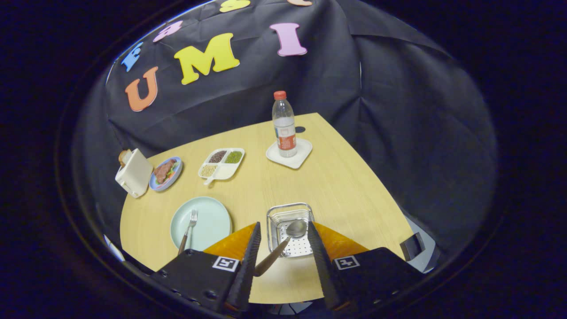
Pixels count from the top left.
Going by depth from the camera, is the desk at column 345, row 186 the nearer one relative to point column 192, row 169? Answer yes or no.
yes
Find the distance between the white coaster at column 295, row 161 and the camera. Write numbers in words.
forty-four centimetres
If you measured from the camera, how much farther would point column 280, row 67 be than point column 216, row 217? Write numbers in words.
twenty-nine centimetres
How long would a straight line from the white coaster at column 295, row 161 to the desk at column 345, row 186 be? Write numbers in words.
seventeen centimetres
